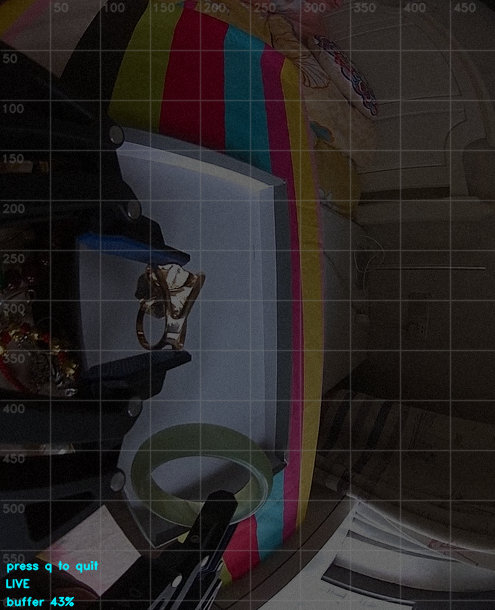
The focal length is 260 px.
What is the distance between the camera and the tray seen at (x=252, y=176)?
198 millimeters.

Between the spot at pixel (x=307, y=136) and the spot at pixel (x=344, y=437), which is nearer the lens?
The spot at pixel (x=307, y=136).

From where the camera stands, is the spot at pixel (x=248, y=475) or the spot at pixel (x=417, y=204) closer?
The spot at pixel (x=248, y=475).

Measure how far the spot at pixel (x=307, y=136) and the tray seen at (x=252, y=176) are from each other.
187 millimeters.

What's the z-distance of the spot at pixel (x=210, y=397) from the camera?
202 millimeters.

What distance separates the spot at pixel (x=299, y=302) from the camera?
295 millimeters.

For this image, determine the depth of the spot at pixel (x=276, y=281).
234 millimeters.

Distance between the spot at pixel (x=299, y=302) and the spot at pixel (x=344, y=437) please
573 millimeters.

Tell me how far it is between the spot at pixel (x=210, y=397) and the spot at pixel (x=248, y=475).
104 millimeters.

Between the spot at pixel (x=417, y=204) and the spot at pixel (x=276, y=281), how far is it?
802 millimeters.

